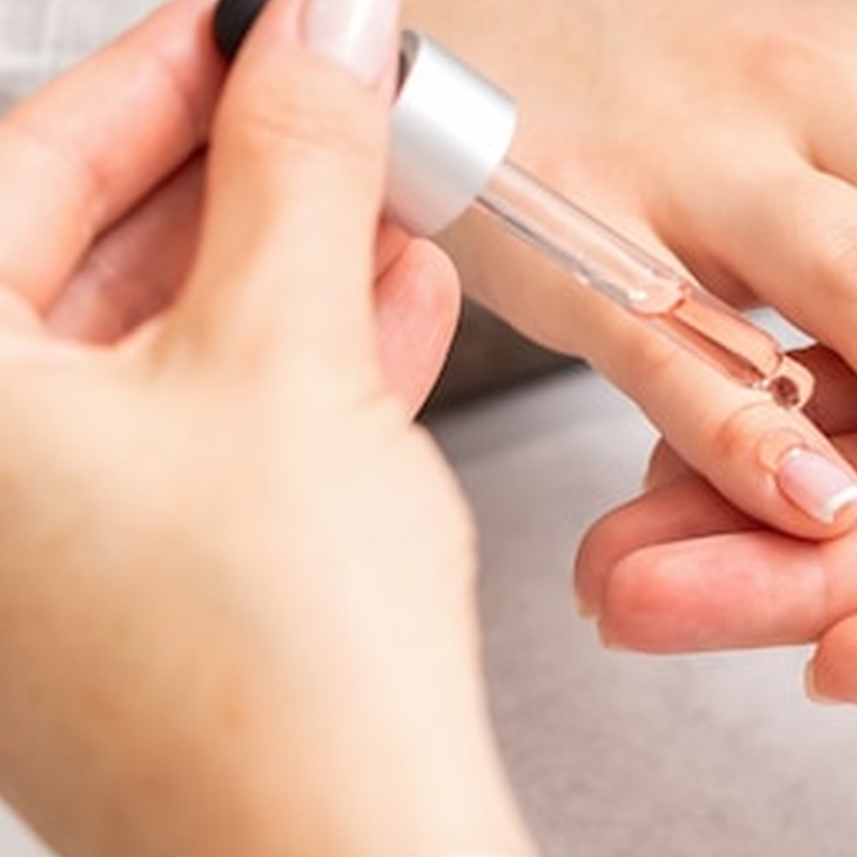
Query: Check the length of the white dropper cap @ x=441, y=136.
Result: 0.7 inches
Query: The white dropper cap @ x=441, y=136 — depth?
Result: 13.2 inches
